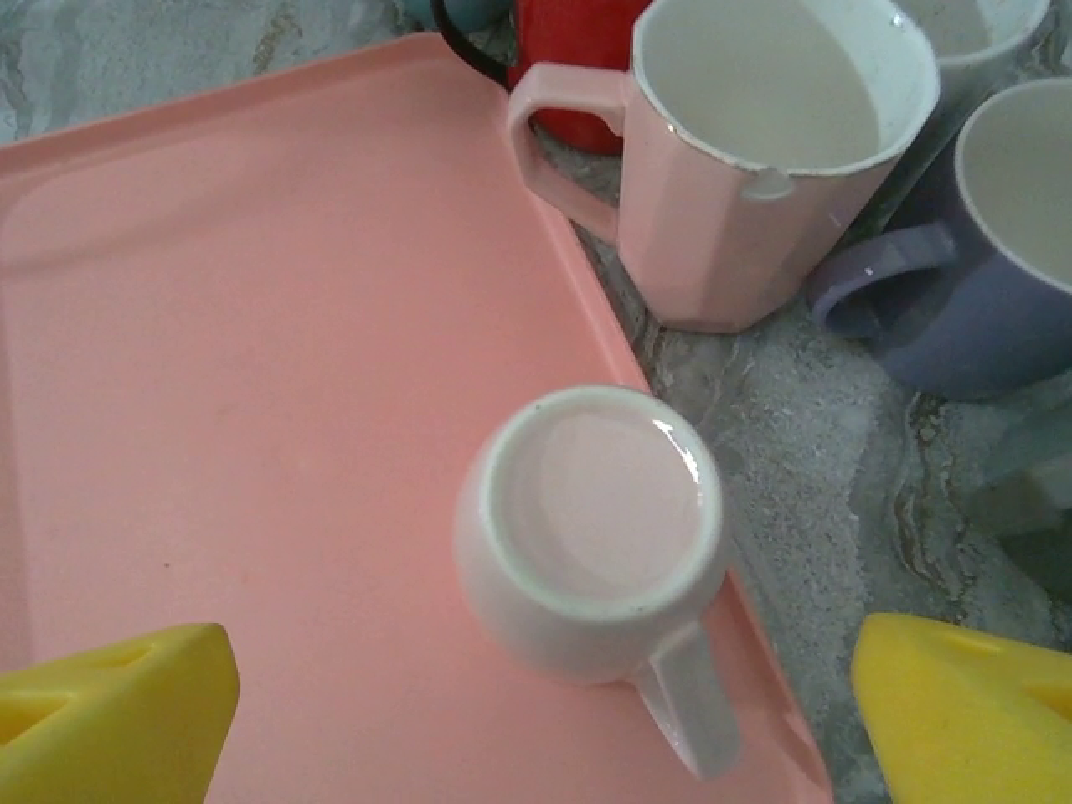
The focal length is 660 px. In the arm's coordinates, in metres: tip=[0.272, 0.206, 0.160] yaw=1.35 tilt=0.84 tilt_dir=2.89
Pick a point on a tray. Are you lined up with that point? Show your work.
Tray: pixel (288, 285)
Where the gripper would land, going straight down: (537, 660)
Gap right in the picture ≈ -0.101 m
Gap up in the picture ≈ 0.153 m
Picture right, in the arm's axes = (cos(yaw), sin(yaw)) = (cos(1.35), sin(1.35)) = (0.219, 0.976)
Picture up, in the arm's axes = (-sin(yaw), cos(yaw)) = (-0.976, 0.219)
Move = gap right × picture right + gap up × picture up = -0.101 × (0.219, 0.976) + 0.153 × (-0.976, 0.219) = (-0.171, -0.065) m
Target = tip + move = (0.272, 0.206) + (-0.171, -0.065) = (0.101, 0.141) m
Length of the move = √((-0.171)² + (-0.065)²) = 0.183 m
Lined up (within 0.02 m)? 0.183 ≥ 0.02, so no
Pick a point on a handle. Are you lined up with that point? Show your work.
Handle: pixel (566, 87)
Where the gripper would land, going straight down: (537, 660)
Gap right in the picture ≈ 0.011 m
Gap up in the picture ≈ 0.156 m
Picture right, in the arm's axes = (cos(yaw), sin(yaw)) = (cos(1.35), sin(1.35)) = (0.219, 0.976)
Picture up, in the arm's axes = (-sin(yaw), cos(yaw)) = (-0.976, 0.219)
Move = gap right × picture right + gap up × picture up = 0.011 × (0.219, 0.976) + 0.156 × (-0.976, 0.219) = (-0.150, 0.045) m
Target = tip + move = (0.272, 0.206) + (-0.150, 0.045) = (0.122, 0.251) m
Length of the move = √((-0.150)² + 0.045²) = 0.157 m
Lined up (within 0.02 m)? 0.157 ≥ 0.02, so no
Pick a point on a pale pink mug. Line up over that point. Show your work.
Pale pink mug: pixel (764, 116)
Where the gripper would land, going straight down: (537, 660)
Gap right in the picture ≈ 0.083 m
Gap up in the picture ≈ 0.177 m
Picture right, in the arm's axes = (cos(yaw), sin(yaw)) = (cos(1.35), sin(1.35)) = (0.219, 0.976)
Picture up, in the arm's axes = (-sin(yaw), cos(yaw)) = (-0.976, 0.219)
Move = gap right × picture right + gap up × picture up = 0.083 × (0.219, 0.976) + 0.177 × (-0.976, 0.219) = (-0.155, 0.120) m
Target = tip + move = (0.272, 0.206) + (-0.155, 0.120) = (0.117, 0.326) m
Length of the move = √((-0.155)² + 0.120²) = 0.196 m
Lined up to begin with (within 0.02 m)? 0.196 ≥ 0.02, so no
